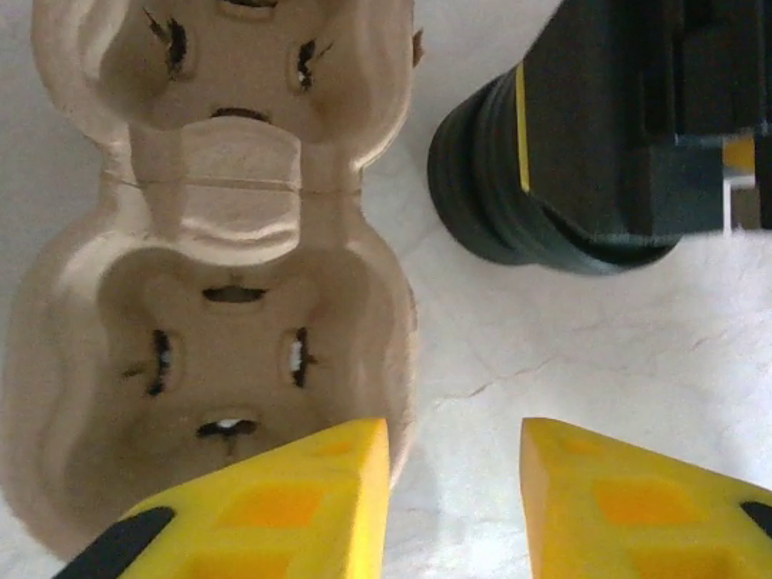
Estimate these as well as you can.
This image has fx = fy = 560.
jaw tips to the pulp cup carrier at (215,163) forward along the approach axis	9 cm
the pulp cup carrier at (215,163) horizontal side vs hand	left
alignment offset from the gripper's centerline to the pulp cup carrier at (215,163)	7 cm left; 2 cm up
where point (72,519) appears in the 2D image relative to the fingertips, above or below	below
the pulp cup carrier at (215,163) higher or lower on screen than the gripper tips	higher
